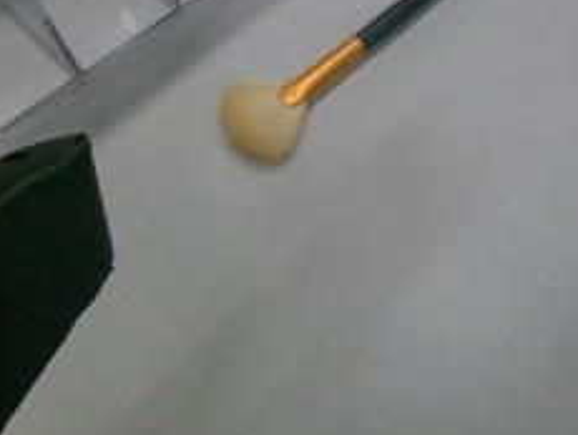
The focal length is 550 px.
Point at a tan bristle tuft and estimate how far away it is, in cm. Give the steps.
Location: (260, 119)
Edges: (222, 110), (299, 132)
Size in the image = √((299 − 222)² + (132 − 110)²) = 80 px
Actual size ≈ 2.6 cm
Distance from the camera = focal length × actual size / size in the image = 550 × 2.6 / 80 = 17.9 cm
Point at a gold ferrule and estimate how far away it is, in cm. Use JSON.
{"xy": [345, 59], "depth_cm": 18.7}
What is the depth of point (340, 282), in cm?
16.4
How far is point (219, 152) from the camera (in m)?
0.176
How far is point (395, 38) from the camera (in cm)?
19.9
